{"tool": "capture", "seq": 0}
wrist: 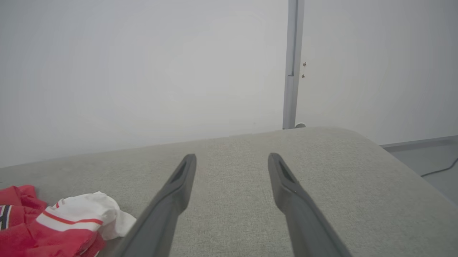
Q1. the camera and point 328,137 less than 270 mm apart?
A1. no

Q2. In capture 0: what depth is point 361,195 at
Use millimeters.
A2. about 262 mm

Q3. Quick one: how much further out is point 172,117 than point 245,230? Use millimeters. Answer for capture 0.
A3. about 357 mm

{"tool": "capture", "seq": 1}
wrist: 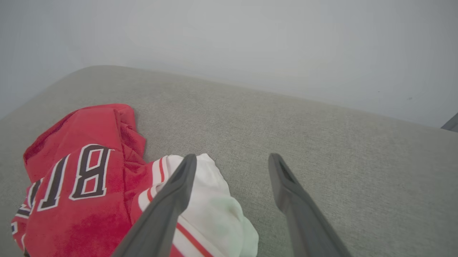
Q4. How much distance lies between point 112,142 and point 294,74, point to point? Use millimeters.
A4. about 403 mm

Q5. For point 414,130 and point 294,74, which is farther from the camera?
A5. point 294,74

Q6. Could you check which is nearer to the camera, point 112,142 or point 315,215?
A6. point 315,215

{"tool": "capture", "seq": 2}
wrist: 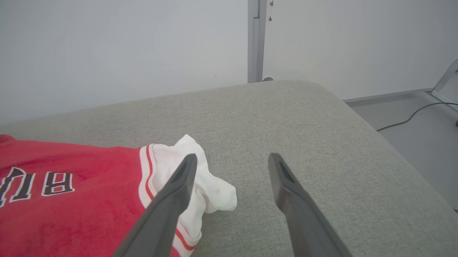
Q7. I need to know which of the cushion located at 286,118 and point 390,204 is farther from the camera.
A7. the cushion located at 286,118

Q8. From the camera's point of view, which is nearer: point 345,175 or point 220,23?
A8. point 345,175

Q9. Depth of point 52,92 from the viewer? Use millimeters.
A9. about 470 mm

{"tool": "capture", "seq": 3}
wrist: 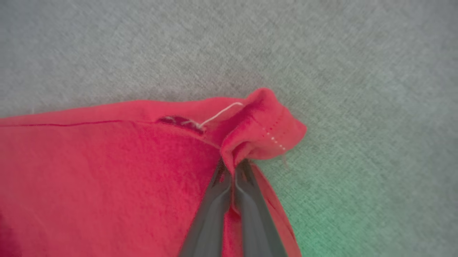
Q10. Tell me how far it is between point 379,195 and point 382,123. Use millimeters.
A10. about 38 mm

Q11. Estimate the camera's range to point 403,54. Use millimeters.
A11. about 87 mm

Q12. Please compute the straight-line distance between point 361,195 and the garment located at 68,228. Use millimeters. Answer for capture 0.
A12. about 377 mm

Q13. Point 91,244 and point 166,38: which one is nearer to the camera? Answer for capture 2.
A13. point 91,244

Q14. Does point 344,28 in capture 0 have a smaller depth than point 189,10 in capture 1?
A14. no

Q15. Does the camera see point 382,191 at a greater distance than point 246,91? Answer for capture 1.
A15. no

